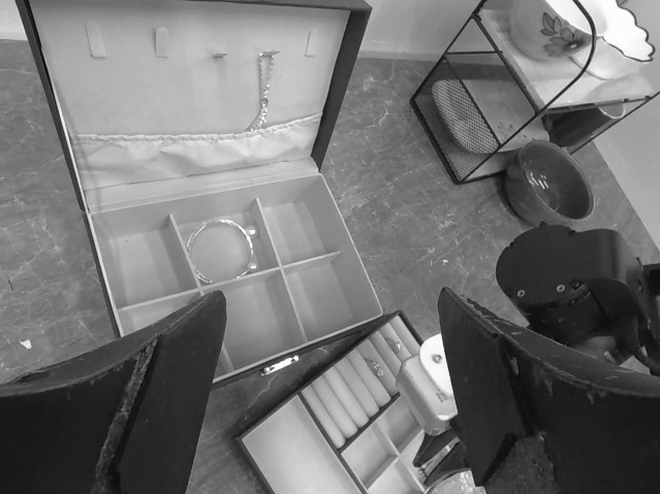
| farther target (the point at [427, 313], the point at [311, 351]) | point at [427, 313] |
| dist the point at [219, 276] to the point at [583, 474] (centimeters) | 37.4 |
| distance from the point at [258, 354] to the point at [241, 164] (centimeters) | 18.4 |
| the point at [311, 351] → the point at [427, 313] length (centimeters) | 15.8 |
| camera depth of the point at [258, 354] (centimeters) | 39.2 |
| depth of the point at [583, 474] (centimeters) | 6.5 |
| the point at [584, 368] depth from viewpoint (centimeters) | 7.6 |
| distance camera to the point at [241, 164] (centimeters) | 38.8 |
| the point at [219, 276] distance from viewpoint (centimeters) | 40.6 |
